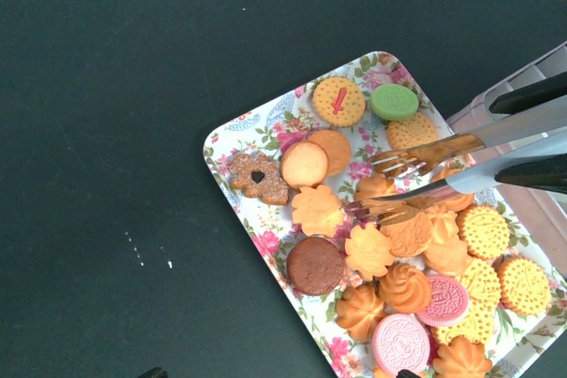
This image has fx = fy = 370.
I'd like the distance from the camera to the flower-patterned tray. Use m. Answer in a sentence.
The depth of the flower-patterned tray is 0.319 metres.

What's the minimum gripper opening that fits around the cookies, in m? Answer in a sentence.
For the cookies, the width is 0.038 metres.

